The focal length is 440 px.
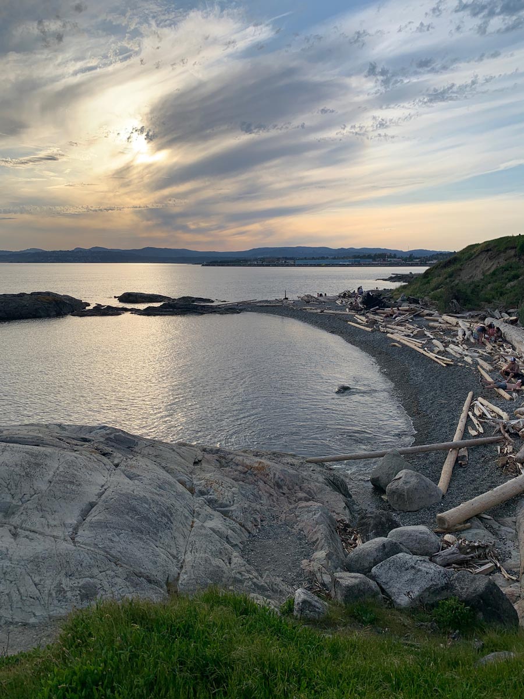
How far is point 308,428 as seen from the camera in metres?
21.0

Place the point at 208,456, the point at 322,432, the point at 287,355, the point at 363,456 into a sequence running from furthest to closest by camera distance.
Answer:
the point at 287,355 > the point at 322,432 > the point at 363,456 > the point at 208,456

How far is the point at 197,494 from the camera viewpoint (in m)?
10.6

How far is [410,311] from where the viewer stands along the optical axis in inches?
1900

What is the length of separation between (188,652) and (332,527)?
6690 millimetres

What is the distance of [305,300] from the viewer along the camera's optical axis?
251 ft

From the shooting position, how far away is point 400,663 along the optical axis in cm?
503

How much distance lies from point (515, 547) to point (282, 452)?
8.58 meters

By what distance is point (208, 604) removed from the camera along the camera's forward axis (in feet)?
19.0

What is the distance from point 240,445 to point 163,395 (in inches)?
386

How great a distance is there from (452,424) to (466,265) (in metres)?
42.5

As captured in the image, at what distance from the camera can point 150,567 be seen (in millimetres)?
7246

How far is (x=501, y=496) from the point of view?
12.1 metres

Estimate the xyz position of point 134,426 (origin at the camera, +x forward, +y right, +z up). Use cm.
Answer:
(2136, -626, -378)

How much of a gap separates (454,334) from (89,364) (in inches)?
1216

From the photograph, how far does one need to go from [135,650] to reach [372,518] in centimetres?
776

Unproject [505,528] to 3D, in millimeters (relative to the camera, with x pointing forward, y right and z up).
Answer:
(11266, 6278, -4624)

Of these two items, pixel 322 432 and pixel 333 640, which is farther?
pixel 322 432

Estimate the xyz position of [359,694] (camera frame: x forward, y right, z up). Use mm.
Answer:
(4434, 991, -3500)

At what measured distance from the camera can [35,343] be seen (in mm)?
45219

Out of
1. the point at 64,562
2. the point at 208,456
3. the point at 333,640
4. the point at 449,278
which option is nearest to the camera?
the point at 333,640

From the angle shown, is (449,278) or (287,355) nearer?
(287,355)

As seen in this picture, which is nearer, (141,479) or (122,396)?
(141,479)
